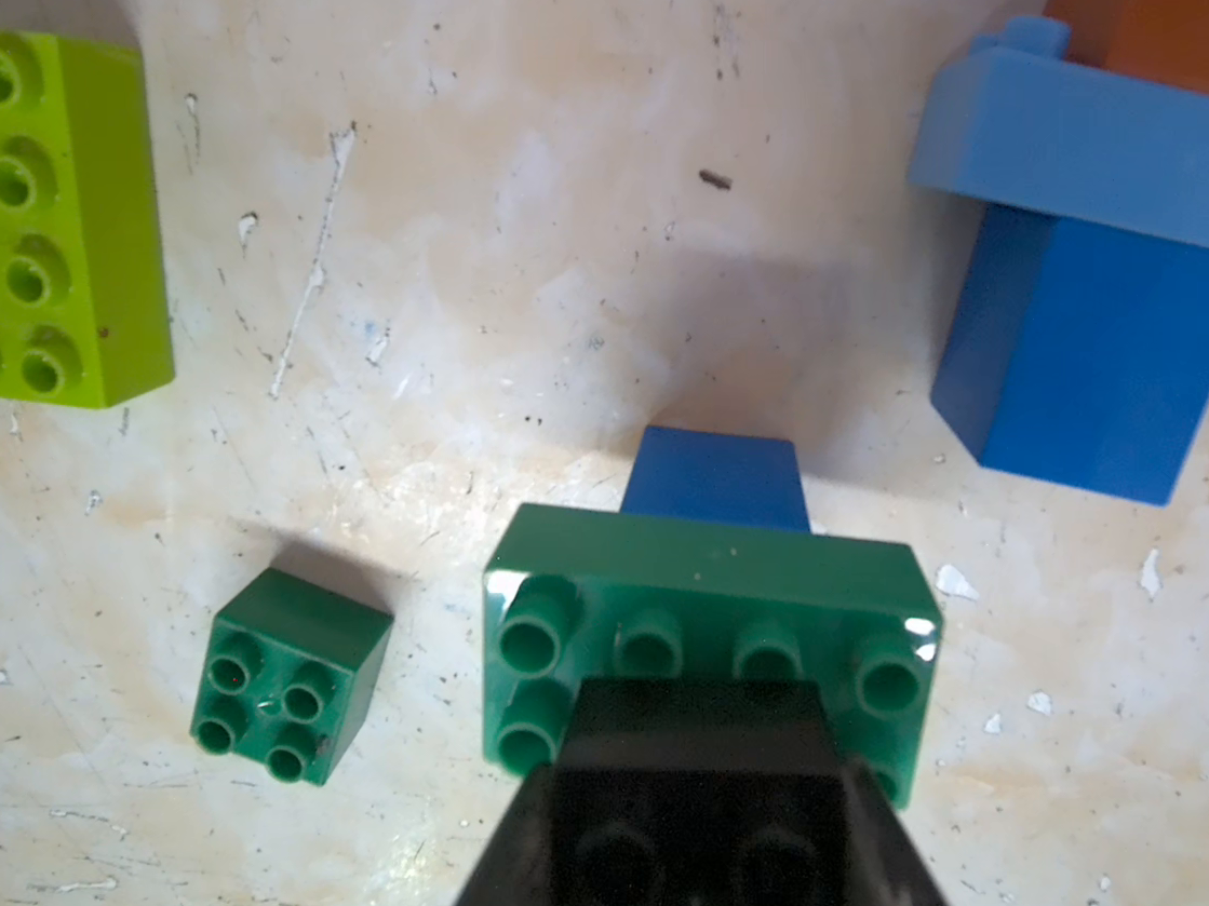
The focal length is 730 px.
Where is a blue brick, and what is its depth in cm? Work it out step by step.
Position in the image: (702, 476)
Endpoints: (633, 468), (802, 487)
Apparent size = sqrt((802 - 633)^2 + (487 - 468)^2) = 170 px
True size: about 3.2 cm
Distance from the camera = focal length * true size / apparent size = 730 * 3.2 / 170 = 13.7 cm
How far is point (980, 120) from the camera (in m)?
0.11
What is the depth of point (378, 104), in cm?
14.2
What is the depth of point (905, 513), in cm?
15.7
